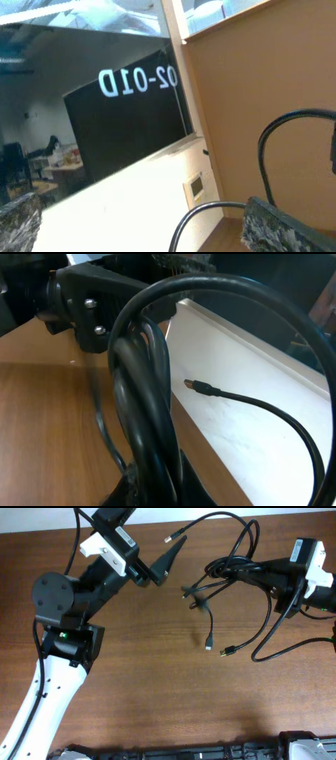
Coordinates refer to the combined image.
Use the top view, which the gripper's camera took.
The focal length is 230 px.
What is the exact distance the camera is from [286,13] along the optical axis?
750 mm

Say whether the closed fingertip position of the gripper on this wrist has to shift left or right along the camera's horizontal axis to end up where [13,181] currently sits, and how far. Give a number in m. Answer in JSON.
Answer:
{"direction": "left", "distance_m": 0.316}

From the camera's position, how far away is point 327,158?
77.7cm

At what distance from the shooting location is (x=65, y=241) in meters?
0.465

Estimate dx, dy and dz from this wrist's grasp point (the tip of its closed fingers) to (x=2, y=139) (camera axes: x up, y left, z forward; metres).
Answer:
(0.007, 0.336, 0.347)

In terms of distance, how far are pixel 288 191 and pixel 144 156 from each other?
549mm

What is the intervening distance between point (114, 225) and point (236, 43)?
0.736m

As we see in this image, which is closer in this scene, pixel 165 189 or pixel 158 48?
pixel 165 189

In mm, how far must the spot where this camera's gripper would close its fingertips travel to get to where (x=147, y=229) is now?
628

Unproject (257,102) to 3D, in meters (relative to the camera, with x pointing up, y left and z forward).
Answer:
(0.088, -0.324, 0.862)

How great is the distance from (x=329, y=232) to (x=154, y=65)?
0.844 m

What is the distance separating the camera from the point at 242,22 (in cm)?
82.7

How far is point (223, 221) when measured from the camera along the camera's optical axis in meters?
1.015

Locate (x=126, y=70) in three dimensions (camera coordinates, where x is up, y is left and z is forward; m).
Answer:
(0.188, 0.142, 0.758)

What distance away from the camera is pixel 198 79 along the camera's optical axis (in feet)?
3.201

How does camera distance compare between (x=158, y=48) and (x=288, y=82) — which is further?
(x=158, y=48)

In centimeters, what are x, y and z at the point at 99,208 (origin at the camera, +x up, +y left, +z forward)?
(-20.4, 17.0, 54.3)

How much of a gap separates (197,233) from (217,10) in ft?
2.888

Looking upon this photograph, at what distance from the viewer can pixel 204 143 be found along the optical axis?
1010 mm

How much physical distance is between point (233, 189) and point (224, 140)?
22.0cm

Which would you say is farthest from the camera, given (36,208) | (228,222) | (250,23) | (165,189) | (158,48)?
(228,222)

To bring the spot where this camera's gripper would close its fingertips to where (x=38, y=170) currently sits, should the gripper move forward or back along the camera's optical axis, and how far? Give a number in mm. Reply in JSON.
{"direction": "forward", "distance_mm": 396}

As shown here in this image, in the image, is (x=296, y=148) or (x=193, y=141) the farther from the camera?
(x=193, y=141)

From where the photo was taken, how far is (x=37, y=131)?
0.500 meters

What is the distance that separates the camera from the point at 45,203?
49.1 cm

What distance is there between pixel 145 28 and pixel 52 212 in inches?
28.39

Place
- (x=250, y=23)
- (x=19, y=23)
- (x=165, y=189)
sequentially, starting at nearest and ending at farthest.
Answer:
(x=19, y=23)
(x=165, y=189)
(x=250, y=23)
